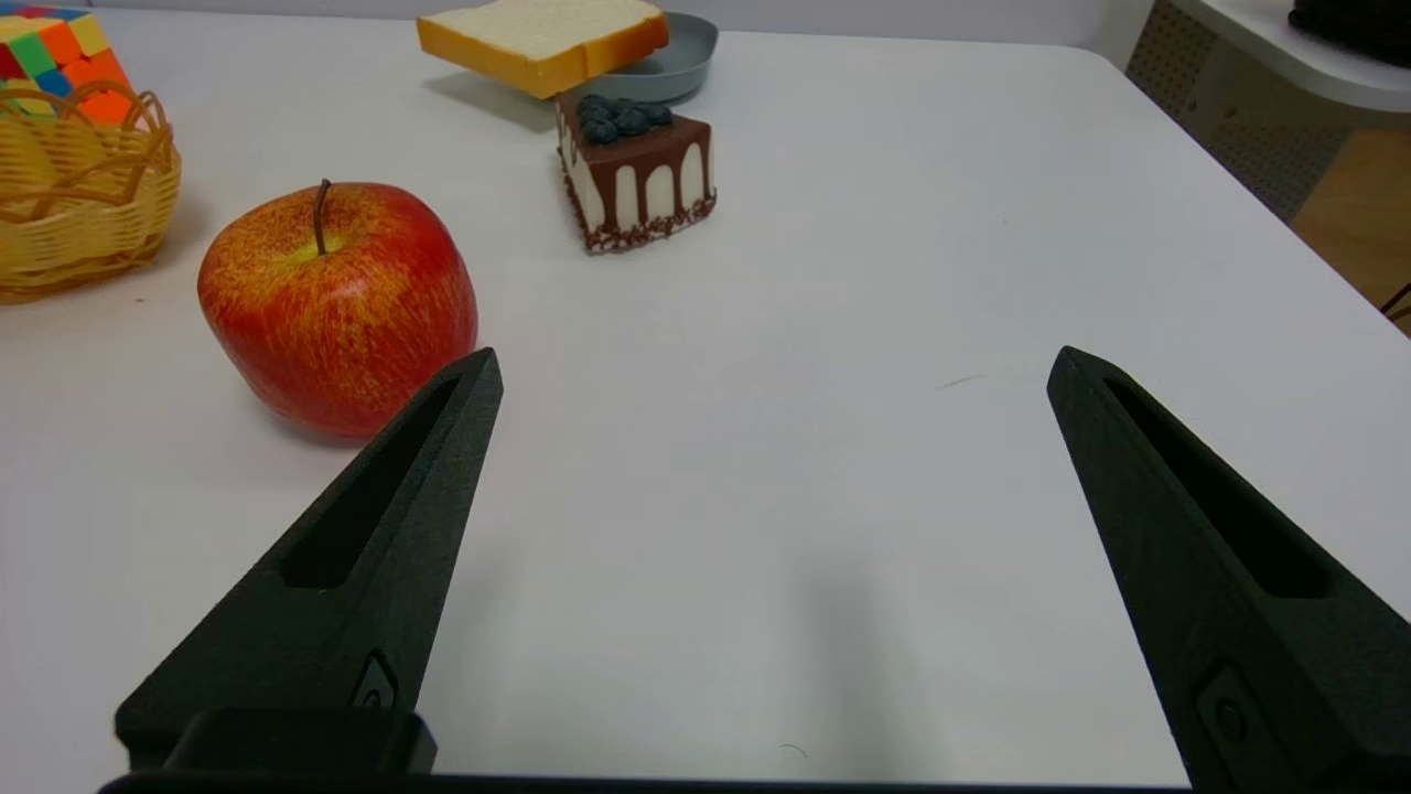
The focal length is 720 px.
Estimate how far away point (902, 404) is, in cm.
26.6
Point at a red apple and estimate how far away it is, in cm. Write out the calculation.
Pixel: (335, 293)
Edge pixels: (241, 373), (443, 227)
Apparent span = √((443 - 241)² + (373 - 227)²) = 249 px
True span ≈ 7.4 cm
Depth = focal length · true span / apparent span = 720 · 7.4 / 249 = 21.4 cm
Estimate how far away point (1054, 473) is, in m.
0.242
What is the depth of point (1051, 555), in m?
0.218
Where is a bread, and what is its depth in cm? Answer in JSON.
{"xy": [536, 42], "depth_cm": 40.4}
